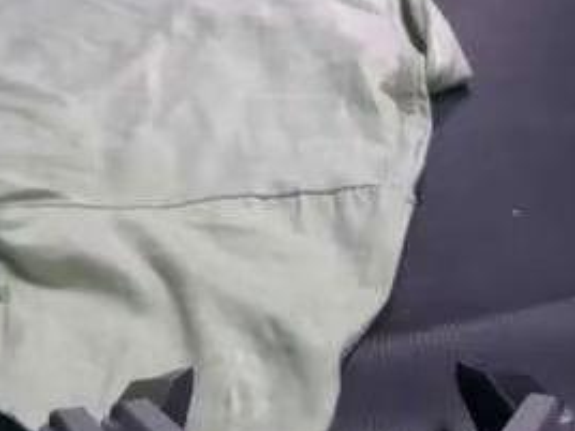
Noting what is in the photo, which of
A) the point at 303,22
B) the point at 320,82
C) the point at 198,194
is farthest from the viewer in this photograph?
the point at 303,22

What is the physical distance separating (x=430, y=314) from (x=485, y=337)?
0.95 inches

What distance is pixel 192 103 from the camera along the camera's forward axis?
408mm

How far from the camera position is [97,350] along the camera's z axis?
0.279m

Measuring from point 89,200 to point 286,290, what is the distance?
11.6 centimetres

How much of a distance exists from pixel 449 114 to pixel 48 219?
0.214 m

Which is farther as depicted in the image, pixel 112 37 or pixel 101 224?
pixel 112 37

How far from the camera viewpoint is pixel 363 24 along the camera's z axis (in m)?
0.450

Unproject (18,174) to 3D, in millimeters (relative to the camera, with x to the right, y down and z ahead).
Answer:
(-138, -21, 363)

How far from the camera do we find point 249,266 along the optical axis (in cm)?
30.3

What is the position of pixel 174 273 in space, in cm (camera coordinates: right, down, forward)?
(-4.7, 2.4, 29.9)

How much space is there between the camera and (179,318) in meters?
0.286

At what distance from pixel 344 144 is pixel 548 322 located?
0.459ft

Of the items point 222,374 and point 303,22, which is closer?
point 222,374

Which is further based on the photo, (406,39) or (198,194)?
(406,39)

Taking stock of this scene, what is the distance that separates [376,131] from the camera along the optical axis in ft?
1.211

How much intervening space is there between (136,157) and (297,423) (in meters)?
0.183

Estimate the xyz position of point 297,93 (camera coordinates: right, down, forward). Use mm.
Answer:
(6, -70, 404)

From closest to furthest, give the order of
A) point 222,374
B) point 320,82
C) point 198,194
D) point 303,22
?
point 222,374 < point 198,194 < point 320,82 < point 303,22

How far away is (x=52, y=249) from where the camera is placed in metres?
0.308

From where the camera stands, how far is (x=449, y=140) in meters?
0.366

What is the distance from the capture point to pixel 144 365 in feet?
0.890

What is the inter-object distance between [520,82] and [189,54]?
204 millimetres
